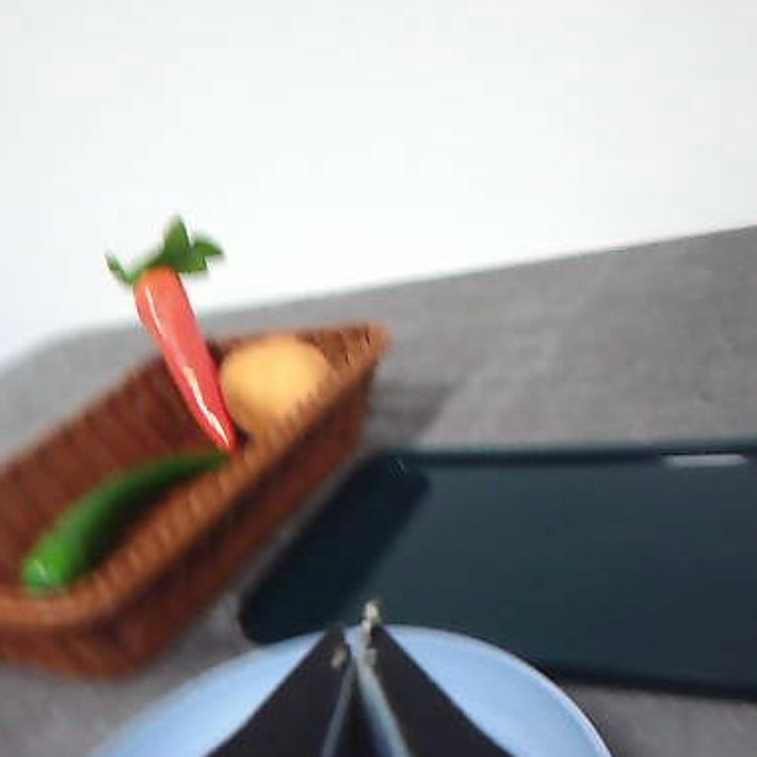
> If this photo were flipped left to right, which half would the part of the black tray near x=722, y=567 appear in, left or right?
left
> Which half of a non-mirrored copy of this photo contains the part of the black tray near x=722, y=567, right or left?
right
